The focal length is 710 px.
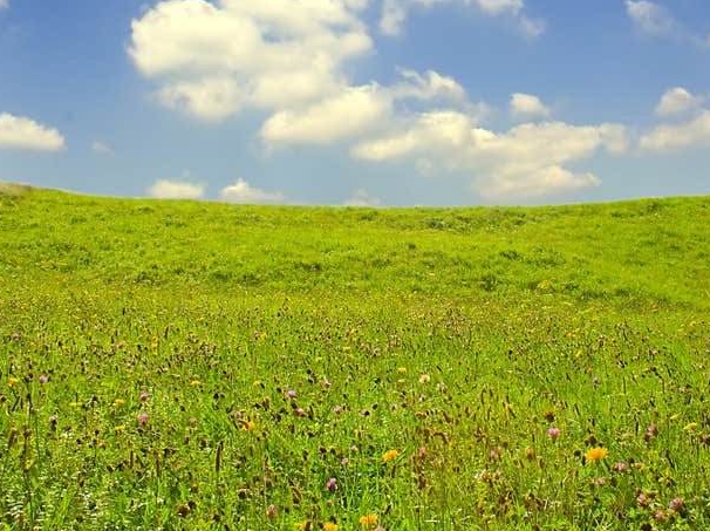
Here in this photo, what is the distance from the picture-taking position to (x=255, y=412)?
6152 mm

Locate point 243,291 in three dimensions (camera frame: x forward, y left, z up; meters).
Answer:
(21.33, 3.31, -0.77)

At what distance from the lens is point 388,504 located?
4549mm

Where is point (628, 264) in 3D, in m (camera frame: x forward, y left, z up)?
(26.79, -10.64, 0.04)

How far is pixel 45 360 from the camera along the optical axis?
8.27m

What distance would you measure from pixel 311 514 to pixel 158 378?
3.74 m

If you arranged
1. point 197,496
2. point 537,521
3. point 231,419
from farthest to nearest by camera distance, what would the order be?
point 231,419
point 197,496
point 537,521

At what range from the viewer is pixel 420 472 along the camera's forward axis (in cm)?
466

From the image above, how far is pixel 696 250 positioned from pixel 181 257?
68.0 feet

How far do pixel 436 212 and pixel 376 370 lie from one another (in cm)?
2794

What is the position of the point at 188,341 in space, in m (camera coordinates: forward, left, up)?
(9.63, 2.22, -1.02)

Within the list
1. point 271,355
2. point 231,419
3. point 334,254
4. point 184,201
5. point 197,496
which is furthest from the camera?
point 184,201

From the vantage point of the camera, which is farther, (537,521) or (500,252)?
(500,252)

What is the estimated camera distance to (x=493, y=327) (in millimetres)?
12230

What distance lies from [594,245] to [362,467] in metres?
25.8

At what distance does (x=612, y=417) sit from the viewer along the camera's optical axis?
6030 millimetres

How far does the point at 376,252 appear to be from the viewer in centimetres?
2586

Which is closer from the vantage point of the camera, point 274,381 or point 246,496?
point 246,496

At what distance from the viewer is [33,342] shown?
369 inches

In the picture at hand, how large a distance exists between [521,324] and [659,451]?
8076 millimetres

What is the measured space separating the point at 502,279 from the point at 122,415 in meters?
18.3

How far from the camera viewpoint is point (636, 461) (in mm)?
4960
